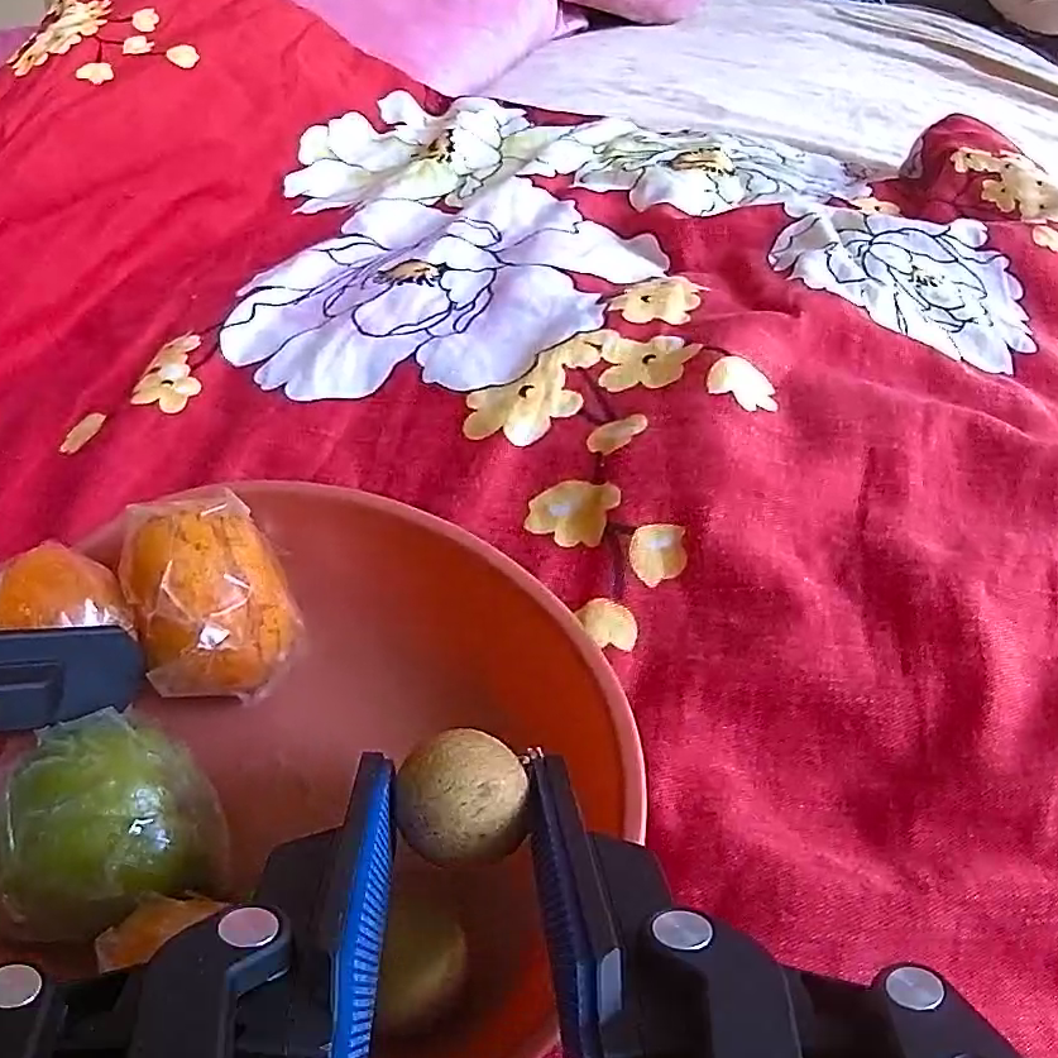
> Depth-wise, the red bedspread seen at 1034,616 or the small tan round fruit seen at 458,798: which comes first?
The small tan round fruit
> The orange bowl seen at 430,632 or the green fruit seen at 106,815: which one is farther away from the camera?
The orange bowl
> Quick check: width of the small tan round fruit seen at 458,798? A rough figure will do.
2 centimetres
